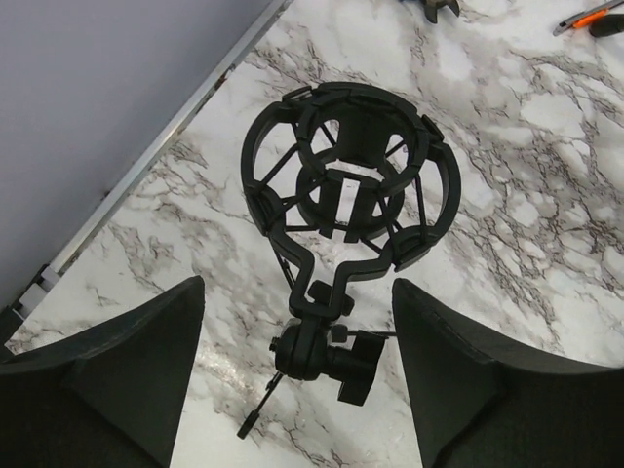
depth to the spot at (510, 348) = 8 centimetres
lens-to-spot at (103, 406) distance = 8 centimetres
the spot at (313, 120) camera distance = 16 centimetres
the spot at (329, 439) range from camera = 30 centimetres
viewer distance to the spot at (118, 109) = 32 centimetres
